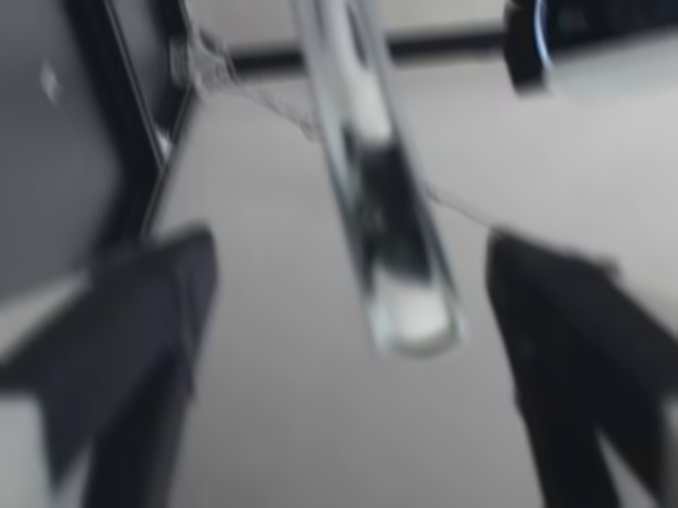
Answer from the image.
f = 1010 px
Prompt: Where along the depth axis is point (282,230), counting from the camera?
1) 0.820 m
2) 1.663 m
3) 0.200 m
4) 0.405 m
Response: 1) 0.820 m

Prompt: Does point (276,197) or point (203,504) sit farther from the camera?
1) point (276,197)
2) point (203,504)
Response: 1) point (276,197)

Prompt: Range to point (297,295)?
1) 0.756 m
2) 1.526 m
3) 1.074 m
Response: 1) 0.756 m

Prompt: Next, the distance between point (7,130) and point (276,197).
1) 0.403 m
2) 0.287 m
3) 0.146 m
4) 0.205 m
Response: 2) 0.287 m

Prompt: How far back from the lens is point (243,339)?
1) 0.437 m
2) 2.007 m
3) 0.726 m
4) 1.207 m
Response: 3) 0.726 m

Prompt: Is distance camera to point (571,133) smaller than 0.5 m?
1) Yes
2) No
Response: 2) No

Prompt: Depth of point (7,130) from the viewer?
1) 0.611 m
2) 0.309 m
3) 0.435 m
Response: 1) 0.611 m

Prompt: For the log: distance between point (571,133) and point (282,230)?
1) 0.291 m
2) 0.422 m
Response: 1) 0.291 m

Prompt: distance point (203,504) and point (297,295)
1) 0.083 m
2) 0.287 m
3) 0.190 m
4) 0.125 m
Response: 3) 0.190 m

